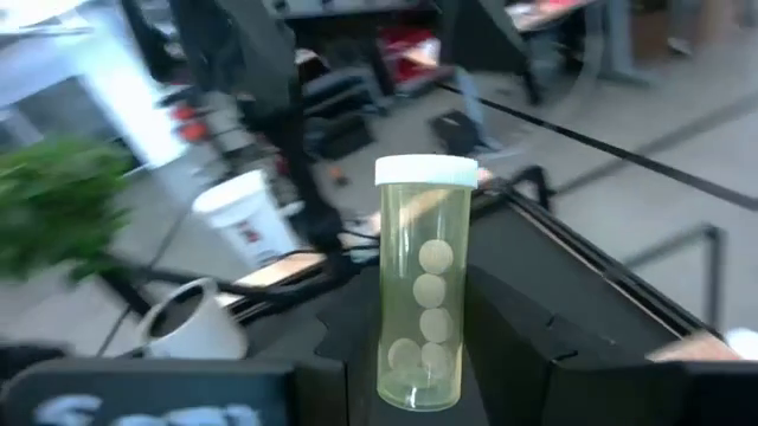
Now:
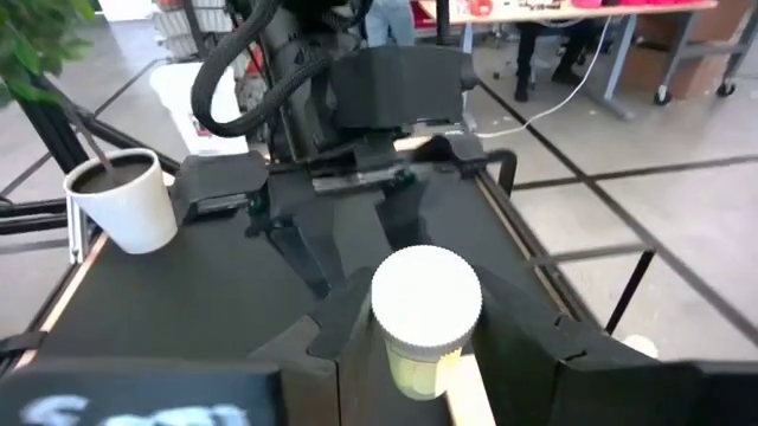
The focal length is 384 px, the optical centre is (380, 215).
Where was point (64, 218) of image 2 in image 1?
hidden
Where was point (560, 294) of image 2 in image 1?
[644, 301]
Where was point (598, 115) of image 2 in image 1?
[619, 90]
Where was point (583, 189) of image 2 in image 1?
[635, 168]
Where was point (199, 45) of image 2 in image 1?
[229, 165]
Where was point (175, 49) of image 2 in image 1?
[211, 174]
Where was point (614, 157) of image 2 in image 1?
[653, 126]
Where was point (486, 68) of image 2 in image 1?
[492, 88]
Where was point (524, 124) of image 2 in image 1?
[546, 126]
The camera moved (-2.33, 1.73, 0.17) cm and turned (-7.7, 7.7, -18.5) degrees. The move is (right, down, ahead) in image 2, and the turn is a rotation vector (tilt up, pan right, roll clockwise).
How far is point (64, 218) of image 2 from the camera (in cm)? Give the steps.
Same point in image 1: hidden, so can't triangulate
Depth by eye ≈ 70.2 cm
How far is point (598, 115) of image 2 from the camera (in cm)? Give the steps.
Same point in image 1: (619, 90)
Lens distortion: small
With the camera's turn undone = (619, 90) rotated by (7.7, -7.7, 18.5) degrees = (594, 116)
Parallax in x = 594 − 598 = -4 px, too small to triangulate
Depth by eye ≈ 289.4 cm
